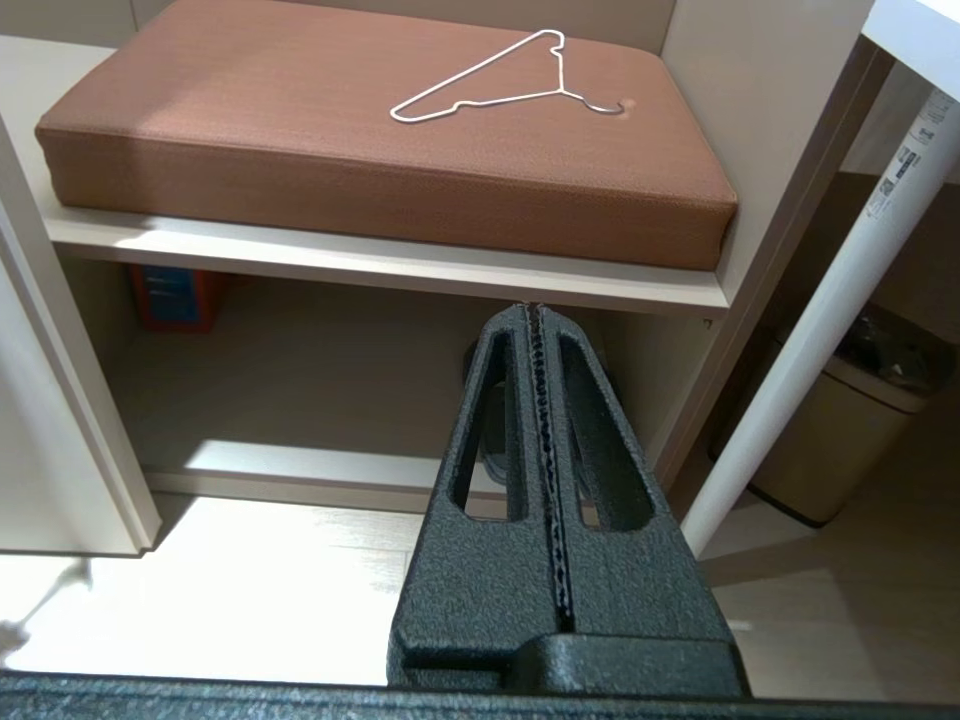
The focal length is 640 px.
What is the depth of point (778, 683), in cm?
78.7
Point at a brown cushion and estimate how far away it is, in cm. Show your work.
Location: (227, 126)
Opposite edges: (68, 92), (714, 158)
Size in pixels = √((714 − 68)² + (158 − 92)²) = 649 px
Actual size ≈ 66.0 cm
Distance = focal length × actual size ÷ size in pixels = 640 × 66.0 ÷ 649 = 65.1 cm
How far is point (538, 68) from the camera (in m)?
0.80
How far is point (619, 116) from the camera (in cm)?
72.5
